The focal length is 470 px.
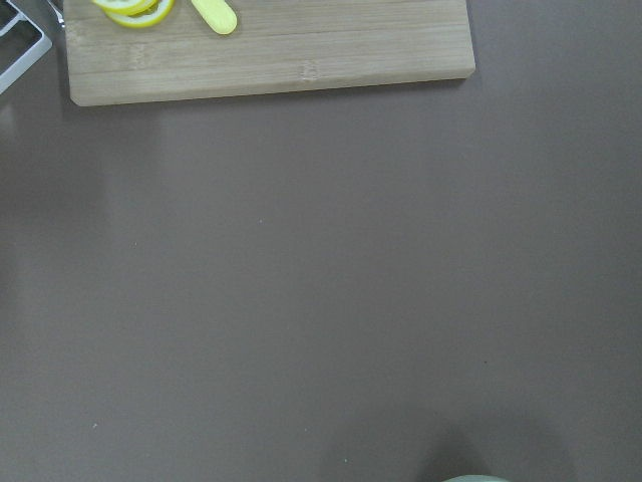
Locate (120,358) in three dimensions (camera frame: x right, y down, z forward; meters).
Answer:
(-0.154, 0.089, 0.359)

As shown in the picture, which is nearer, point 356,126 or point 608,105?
point 356,126

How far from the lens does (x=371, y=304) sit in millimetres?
385

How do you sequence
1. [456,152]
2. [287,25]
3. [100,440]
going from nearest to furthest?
[100,440] < [287,25] < [456,152]

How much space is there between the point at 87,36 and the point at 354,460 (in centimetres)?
39.2

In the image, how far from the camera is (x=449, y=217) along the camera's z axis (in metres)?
0.399

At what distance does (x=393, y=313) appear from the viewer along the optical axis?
15.23 inches

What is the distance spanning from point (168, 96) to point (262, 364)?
22.3 cm

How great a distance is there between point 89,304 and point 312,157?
0.210 meters

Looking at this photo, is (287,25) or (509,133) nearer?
(287,25)

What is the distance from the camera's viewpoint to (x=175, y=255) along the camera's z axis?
369 mm

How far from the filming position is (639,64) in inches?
17.02

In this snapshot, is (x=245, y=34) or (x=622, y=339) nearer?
(x=245, y=34)

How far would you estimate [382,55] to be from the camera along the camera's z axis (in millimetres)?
389

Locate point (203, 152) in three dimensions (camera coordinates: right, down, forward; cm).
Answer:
(-9.6, -7.4, 37.8)

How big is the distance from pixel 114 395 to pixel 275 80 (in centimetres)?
27.5

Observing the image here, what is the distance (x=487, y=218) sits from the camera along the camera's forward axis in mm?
403

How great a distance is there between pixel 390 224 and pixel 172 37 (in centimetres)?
22.9

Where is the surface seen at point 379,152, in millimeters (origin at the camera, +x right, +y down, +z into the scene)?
(49, -78, 396)

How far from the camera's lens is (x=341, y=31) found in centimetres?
38.6

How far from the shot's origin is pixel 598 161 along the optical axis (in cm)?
41.9

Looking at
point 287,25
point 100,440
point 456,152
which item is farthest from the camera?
point 456,152

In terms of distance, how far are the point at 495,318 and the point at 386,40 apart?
25.1cm
